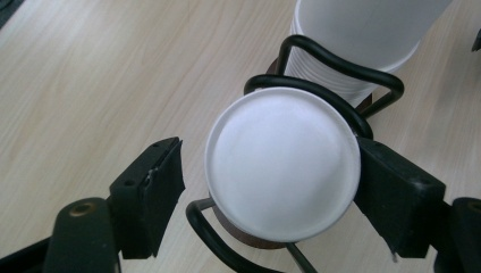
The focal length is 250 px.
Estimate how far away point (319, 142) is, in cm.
8.1
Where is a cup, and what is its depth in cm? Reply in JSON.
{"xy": [283, 157], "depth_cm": 8.0}
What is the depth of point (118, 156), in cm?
24.5
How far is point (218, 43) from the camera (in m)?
0.27
